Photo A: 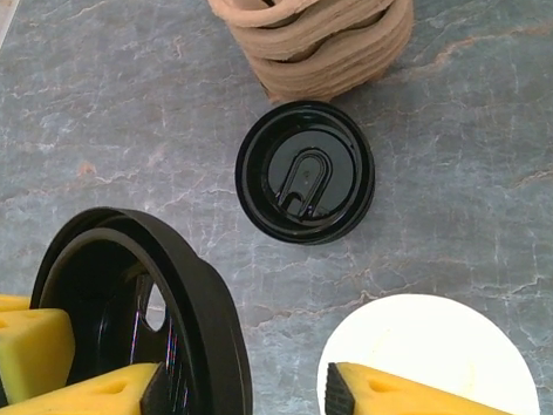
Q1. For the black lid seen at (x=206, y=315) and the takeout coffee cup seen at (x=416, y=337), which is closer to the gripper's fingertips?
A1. The black lid.

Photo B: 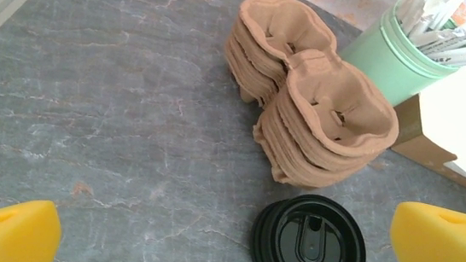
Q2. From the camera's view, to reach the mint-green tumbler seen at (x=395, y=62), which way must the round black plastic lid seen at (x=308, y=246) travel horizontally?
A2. Right.

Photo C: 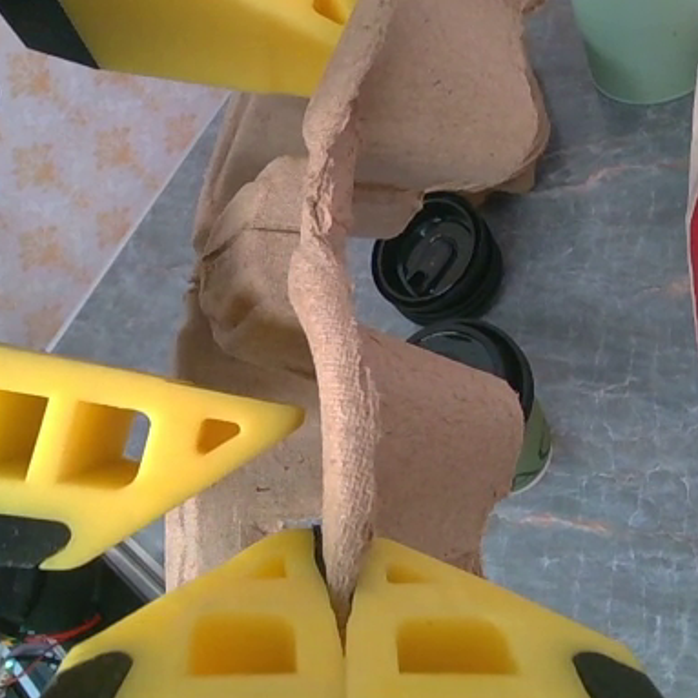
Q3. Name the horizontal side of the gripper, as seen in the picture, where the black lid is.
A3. Right.

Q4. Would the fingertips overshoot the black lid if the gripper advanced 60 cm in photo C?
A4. Yes.

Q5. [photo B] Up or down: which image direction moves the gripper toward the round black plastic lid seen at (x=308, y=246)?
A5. Down.

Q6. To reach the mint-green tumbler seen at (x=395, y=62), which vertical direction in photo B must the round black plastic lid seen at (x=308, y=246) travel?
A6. Up.

